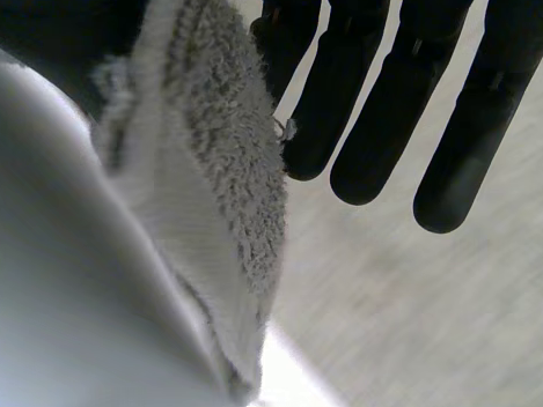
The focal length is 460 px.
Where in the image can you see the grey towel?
(210, 152)

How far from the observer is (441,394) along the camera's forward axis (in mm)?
501

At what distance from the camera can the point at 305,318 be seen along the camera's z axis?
55.4 centimetres

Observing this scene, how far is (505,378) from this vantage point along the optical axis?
47.9 centimetres

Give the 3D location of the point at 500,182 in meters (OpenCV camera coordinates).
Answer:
(0.249, -0.023, 0.481)

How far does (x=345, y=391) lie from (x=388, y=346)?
7.8 centimetres

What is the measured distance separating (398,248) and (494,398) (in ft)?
0.643

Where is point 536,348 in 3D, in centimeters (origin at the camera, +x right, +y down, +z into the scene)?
(28.6, 15.7, 46.8)

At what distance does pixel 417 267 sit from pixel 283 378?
0.193 m

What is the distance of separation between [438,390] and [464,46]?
0.386 metres

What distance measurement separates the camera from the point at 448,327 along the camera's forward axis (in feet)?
1.636

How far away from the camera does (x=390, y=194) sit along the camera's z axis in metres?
0.520

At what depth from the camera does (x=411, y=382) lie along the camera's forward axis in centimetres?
51.2

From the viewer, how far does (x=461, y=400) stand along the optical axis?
0.494 meters

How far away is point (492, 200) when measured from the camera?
484 mm
